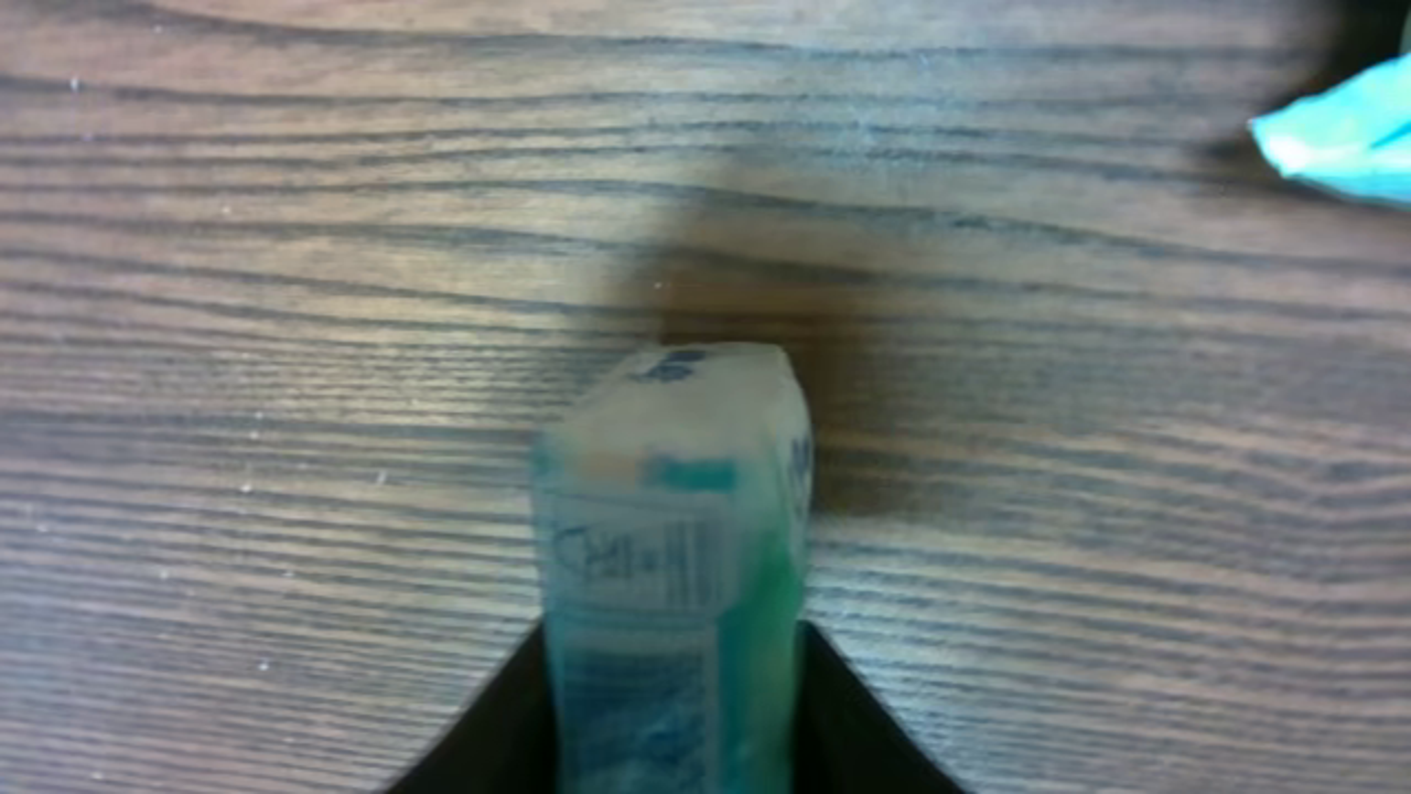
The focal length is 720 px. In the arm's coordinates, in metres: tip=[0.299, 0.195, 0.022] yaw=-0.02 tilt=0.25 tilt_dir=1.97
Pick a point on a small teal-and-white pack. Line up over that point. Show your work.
Small teal-and-white pack: at (671, 530)
Going straight down, the gripper lands at: (698, 656)
Gap right in the image ≈ -0.001 m
Gap up in the image ≈ 0.028 m
Image right, in the arm's axes = (cos(yaw), sin(yaw)) = (cos(-0.02), sin(-0.02)) = (1.000, -0.020)
Image up, in the arm's axes = (-sin(yaw), cos(yaw)) = (0.020, 1.000)
Move = gap right * image right + gap up * image up = -0.001 * (1.000, -0.020) + 0.028 * (0.020, 1.000) = (0.000, 0.028) m
Goal = tip + move = (0.299, 0.195) + (0.000, 0.028) = (0.299, 0.223) m
Distance to move = sqrt(0.000^2 + 0.028^2) = 0.028 m
Lined up before moving (within 0.02 m)? 0.028 >= 0.02, so no
